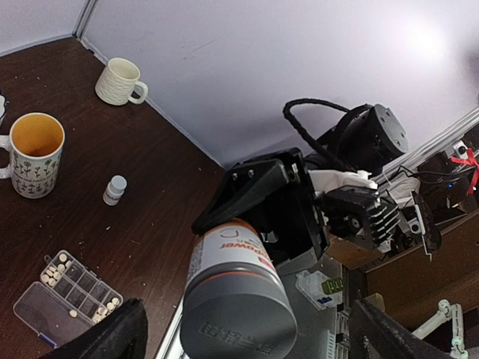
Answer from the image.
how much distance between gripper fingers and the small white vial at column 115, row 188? Approx. 381 mm
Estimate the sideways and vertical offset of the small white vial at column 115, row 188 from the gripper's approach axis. Left: 229 mm / down: 79 mm
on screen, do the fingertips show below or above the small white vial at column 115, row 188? Below
